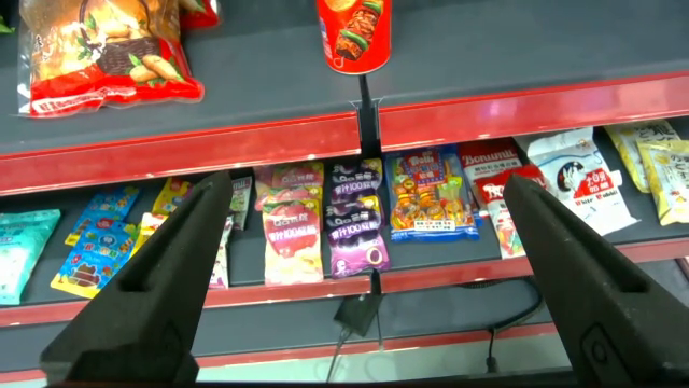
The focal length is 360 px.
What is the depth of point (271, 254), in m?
0.687
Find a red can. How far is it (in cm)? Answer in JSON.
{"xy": [355, 21], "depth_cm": 29.3}
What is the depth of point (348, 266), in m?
0.658
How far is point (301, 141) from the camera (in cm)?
32.1
